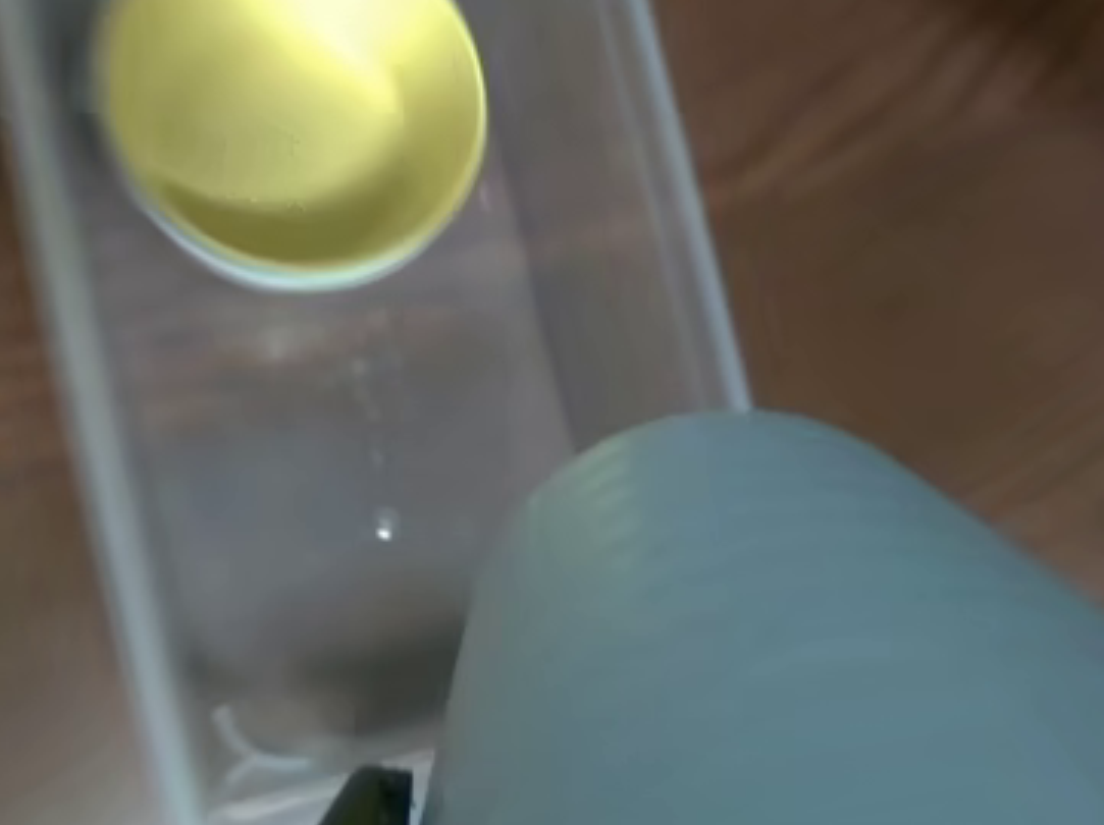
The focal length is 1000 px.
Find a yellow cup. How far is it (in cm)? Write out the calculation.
Location: (292, 80)
Opposite edges: (99, 103), (484, 103)
Span in pixels = 484 - 99 = 385 px
Physical span ≈ 11.6 cm
Depth = focal length * physical span / span in pixels = 1000 * 11.6 / 385 = 30.1 cm
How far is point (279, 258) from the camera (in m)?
0.302
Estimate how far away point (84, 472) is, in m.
0.336
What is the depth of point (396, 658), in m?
0.358
